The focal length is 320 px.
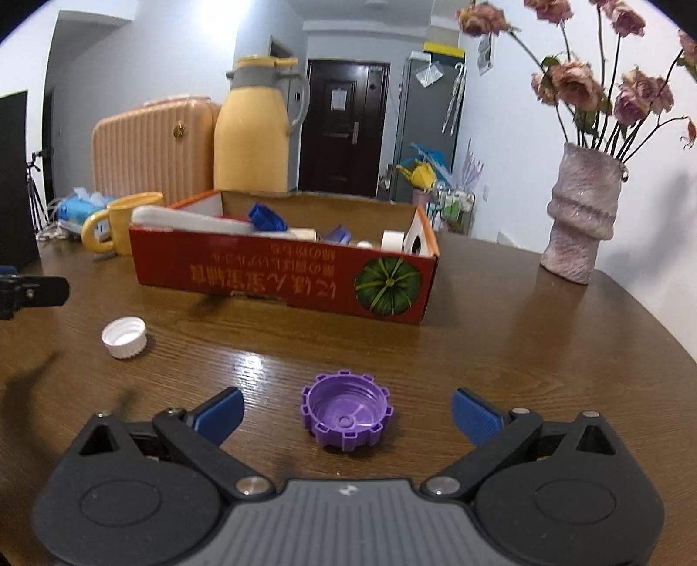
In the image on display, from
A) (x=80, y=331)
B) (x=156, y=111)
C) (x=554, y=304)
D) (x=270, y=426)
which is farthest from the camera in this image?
(x=156, y=111)

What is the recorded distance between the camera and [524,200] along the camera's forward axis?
45.97 inches

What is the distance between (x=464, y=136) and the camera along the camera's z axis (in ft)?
7.516

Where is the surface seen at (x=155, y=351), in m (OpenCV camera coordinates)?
(-0.161, 0.031, 0.233)

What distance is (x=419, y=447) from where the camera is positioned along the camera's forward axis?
0.185 m

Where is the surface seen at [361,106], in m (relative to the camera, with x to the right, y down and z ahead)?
(0.165, -2.943, 3.918)

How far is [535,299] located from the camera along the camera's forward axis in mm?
393

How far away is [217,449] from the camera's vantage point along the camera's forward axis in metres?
0.067

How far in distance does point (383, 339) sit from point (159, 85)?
3346 millimetres

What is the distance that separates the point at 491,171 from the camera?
1.590 m

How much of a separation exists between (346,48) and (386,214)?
4.700 meters

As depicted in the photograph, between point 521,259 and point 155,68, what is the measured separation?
3.421m

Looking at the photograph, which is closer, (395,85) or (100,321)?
(100,321)

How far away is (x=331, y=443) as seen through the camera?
17.1cm

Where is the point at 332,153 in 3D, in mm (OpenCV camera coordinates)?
(-254, -2344, 4294)

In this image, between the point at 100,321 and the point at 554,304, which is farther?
the point at 554,304

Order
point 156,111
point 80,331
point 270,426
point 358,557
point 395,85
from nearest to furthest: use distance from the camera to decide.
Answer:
point 358,557, point 270,426, point 80,331, point 156,111, point 395,85

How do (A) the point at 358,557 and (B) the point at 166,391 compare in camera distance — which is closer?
(A) the point at 358,557

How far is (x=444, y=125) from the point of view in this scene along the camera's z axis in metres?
2.513

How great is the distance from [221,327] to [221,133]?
0.389m

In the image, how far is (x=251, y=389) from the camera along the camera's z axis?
0.214m

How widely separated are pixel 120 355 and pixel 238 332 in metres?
0.107

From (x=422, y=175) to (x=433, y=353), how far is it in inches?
99.19
